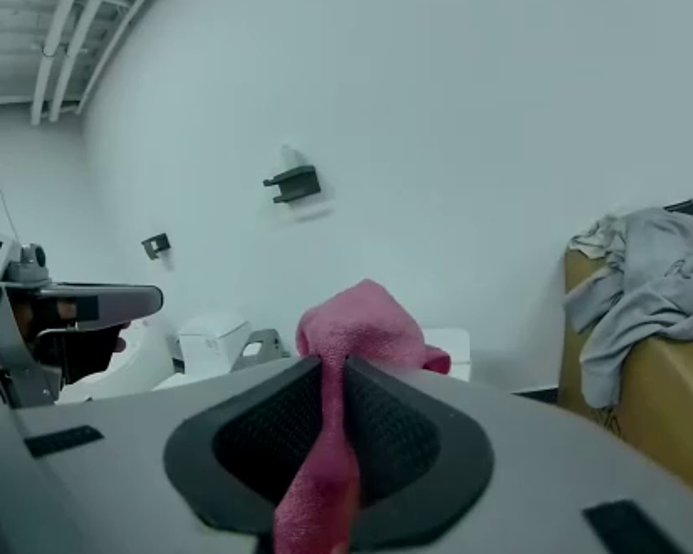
- Need to know the nearer one: the spot at pixel (468, 323) or the spot at pixel (442, 74). Tell me briefly.
- Going with the spot at pixel (442, 74).
- Need to know the nearer one: the spot at pixel (148, 140) or the spot at pixel (281, 200). Tell me briefly.
- Going with the spot at pixel (281, 200).
- Need to know the nearer one: the spot at pixel (504, 385) or the spot at pixel (557, 212). Tell me briefly.
- Going with the spot at pixel (557, 212).
- Please tell me the depth of the spot at pixel (551, 395) as seen from the camera. Round it. Tell me briefly.
- 0.80m from the camera.
- Q: distance between the spot at pixel (442, 74) and the spot at pixel (557, 212)? Round it. Tell me briefly.
- Roughly 0.50m in a straight line.
- From the spot at pixel (468, 323), how far is the spot at pixel (148, 140)? Round it. Tell me briefly.
- ~1.81m
